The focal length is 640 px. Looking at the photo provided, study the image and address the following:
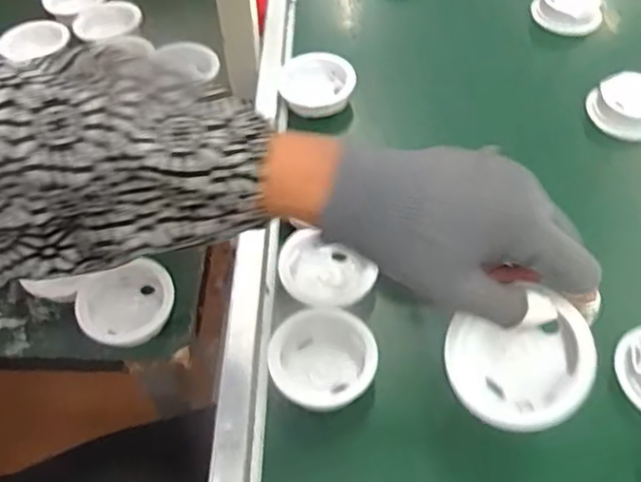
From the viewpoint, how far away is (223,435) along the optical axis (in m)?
0.408

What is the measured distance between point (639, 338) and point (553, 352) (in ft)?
0.457

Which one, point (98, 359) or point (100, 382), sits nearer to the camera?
point (98, 359)

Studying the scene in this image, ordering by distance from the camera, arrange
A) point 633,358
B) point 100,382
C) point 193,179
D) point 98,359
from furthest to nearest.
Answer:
point 100,382
point 98,359
point 633,358
point 193,179

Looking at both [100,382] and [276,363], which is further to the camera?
[100,382]

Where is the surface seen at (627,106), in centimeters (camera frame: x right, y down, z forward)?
(28.2, -12.3, 58.3)

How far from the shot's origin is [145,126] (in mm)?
292

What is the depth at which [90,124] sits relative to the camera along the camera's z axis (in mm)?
303

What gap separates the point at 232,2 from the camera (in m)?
0.598

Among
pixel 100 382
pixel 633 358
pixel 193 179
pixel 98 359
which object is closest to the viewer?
pixel 193 179

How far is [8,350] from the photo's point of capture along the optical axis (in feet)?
1.598

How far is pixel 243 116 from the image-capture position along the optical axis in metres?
0.311

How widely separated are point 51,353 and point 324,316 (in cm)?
21.6

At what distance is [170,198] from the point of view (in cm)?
31.1

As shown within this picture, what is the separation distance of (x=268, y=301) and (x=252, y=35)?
0.945ft

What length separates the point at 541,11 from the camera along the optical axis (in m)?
0.693

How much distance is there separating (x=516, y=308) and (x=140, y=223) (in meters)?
0.191

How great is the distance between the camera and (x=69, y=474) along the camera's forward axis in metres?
0.570

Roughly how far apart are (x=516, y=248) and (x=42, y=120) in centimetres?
23.0

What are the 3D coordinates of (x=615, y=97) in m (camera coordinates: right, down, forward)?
(0.274, -0.133, 0.589)

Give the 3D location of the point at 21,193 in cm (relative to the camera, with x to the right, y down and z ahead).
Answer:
(-15.0, -2.4, 32.0)

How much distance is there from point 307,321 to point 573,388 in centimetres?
19.5

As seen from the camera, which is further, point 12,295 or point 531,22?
point 531,22
